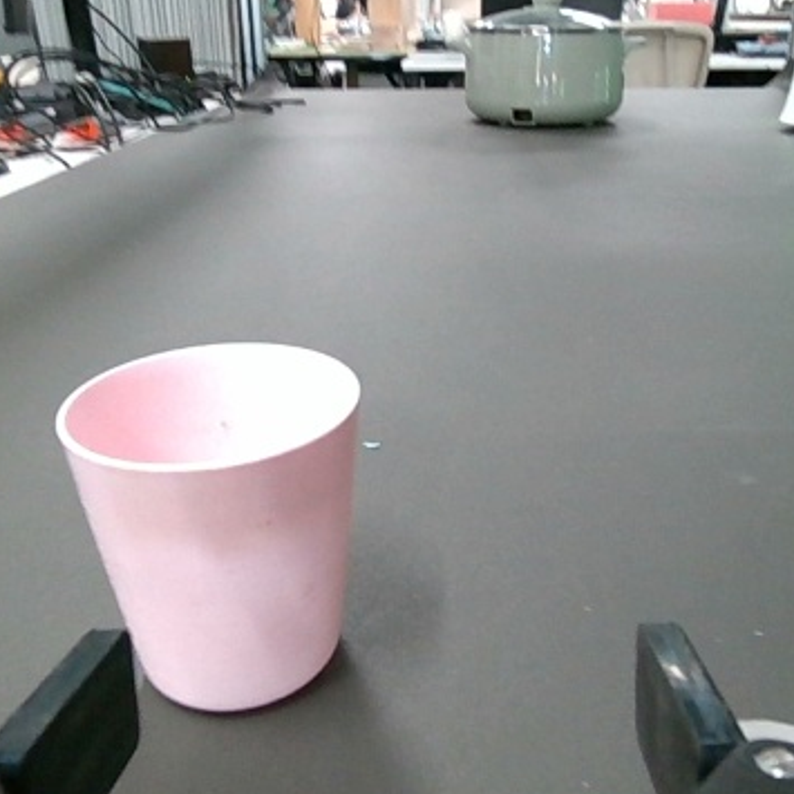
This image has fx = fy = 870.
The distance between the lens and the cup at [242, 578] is 21 cm.
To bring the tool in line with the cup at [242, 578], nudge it left.
